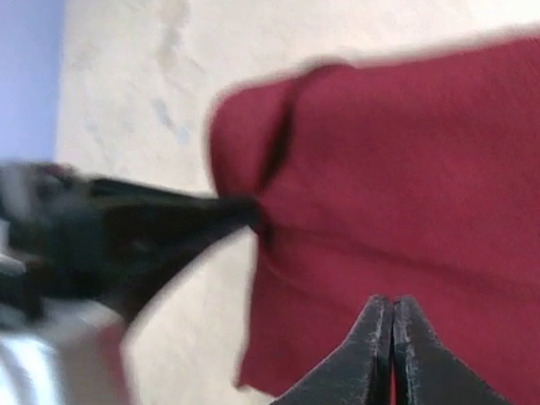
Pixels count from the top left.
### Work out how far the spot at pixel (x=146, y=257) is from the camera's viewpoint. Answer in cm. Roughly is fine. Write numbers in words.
twenty-five centimetres

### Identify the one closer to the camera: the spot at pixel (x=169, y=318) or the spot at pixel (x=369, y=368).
the spot at pixel (x=369, y=368)

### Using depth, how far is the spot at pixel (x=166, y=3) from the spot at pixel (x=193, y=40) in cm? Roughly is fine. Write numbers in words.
six centimetres

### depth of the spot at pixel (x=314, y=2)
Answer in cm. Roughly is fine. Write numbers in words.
thirty centimetres

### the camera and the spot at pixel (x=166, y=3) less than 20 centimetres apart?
no

